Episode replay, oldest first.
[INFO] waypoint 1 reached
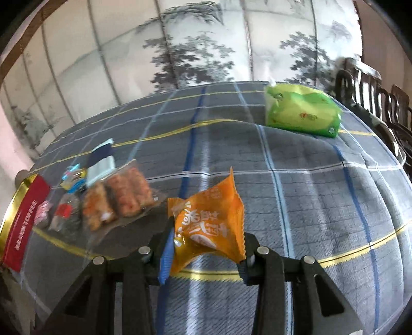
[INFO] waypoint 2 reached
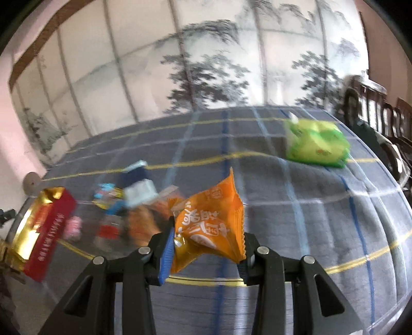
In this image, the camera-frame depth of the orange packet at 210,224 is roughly 95 mm.
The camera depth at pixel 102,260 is 61 mm.
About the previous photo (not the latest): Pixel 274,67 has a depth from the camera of 783 mm.
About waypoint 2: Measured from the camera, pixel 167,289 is 143 mm away.
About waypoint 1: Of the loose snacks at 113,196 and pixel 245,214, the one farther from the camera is the loose snacks at 113,196.
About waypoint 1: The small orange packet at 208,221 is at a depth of 97 mm.
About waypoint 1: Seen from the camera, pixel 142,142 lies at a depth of 269 mm.
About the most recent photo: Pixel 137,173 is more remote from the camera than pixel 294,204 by 101 mm.
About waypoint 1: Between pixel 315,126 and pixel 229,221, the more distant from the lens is pixel 315,126.
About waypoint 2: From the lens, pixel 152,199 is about 235 mm away.
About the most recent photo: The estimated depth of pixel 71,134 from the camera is 1154 mm.
